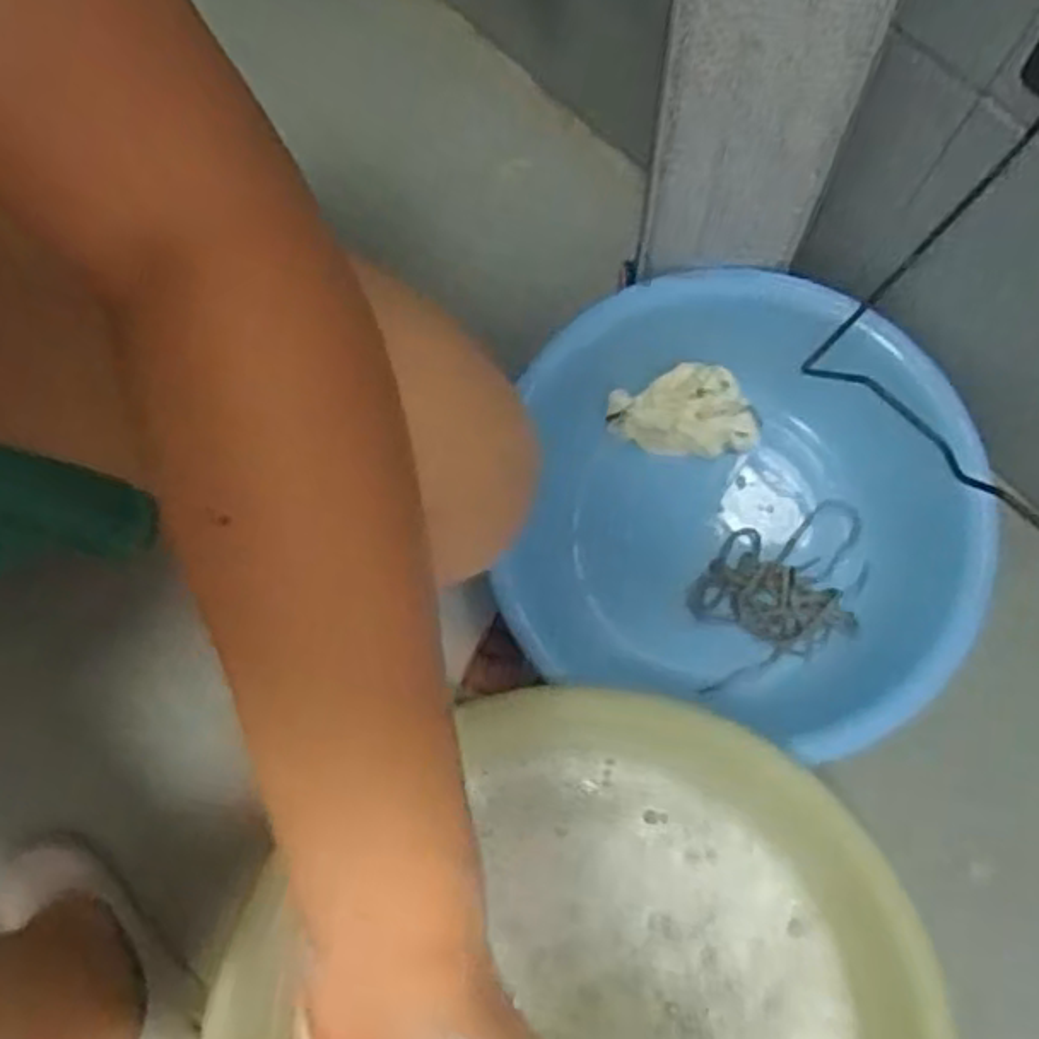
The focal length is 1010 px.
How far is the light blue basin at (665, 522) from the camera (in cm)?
72.5
